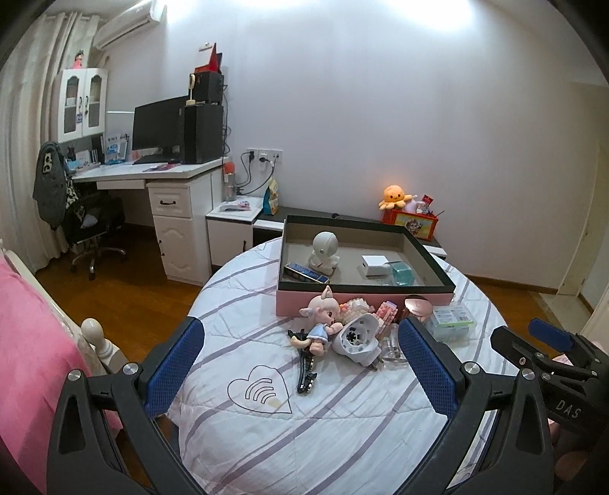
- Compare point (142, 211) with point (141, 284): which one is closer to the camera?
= point (141, 284)
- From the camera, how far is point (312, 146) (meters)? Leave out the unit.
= 1.41
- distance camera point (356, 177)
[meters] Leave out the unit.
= 1.46
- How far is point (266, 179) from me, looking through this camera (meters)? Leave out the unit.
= 1.53
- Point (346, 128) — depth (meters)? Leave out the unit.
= 1.32
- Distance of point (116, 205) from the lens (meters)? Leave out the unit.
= 1.44
